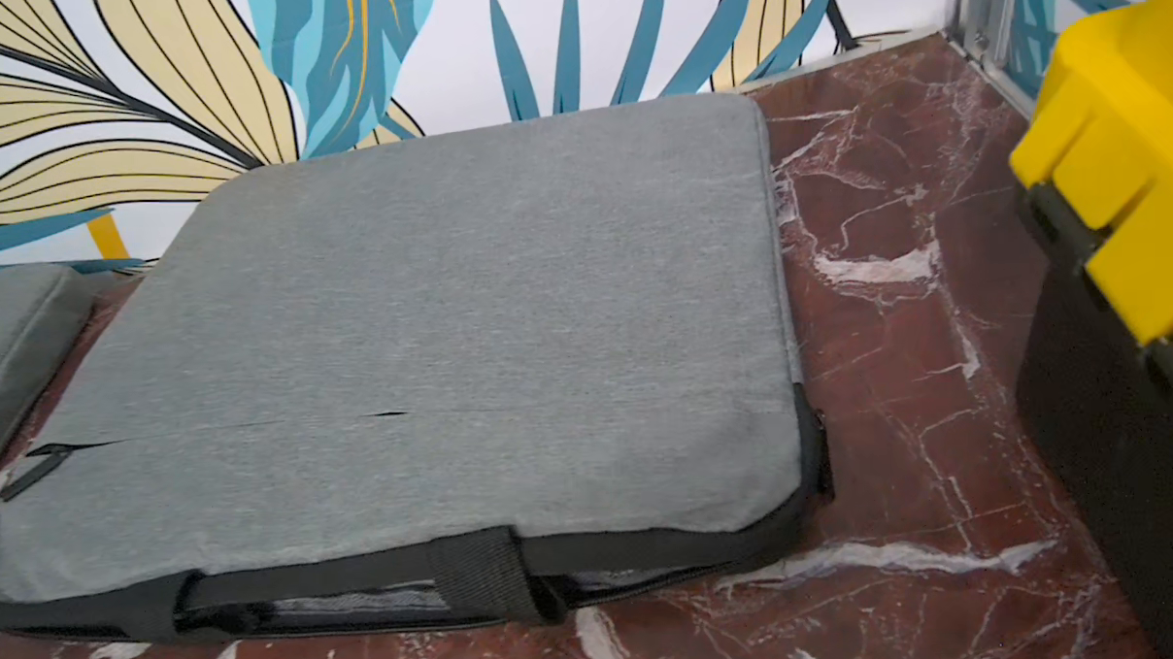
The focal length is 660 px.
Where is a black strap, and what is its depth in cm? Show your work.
Pixel: (477, 568)
Edge pixels: (455, 610), (522, 561)
Apparent span = √((522 - 455)² + (610 - 561)²) = 83 px
True span ≈ 3.2 cm
Depth = focal length · true span / apparent span = 660 · 3.2 / 83 = 25.4 cm
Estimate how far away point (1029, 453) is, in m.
0.27
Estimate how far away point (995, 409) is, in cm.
28.9
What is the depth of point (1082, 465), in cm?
23.6
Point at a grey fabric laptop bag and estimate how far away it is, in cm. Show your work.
Pixel: (438, 394)
Edge pixels: (27, 454), (791, 331)
Apparent span = √((791 - 27)² + (454 - 331)²) = 774 px
True span ≈ 39.4 cm
Depth = focal length · true span / apparent span = 660 · 39.4 / 774 = 33.6 cm
